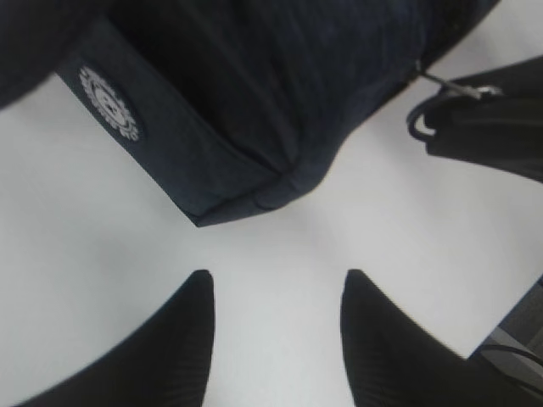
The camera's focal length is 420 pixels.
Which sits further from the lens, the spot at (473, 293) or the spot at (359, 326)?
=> The spot at (473, 293).
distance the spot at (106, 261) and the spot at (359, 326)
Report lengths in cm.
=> 19.4 cm.
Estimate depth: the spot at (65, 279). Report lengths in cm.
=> 24.6 cm.
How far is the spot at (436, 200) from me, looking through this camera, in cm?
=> 31.5 cm.
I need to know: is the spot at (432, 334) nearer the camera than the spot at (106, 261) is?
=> No.
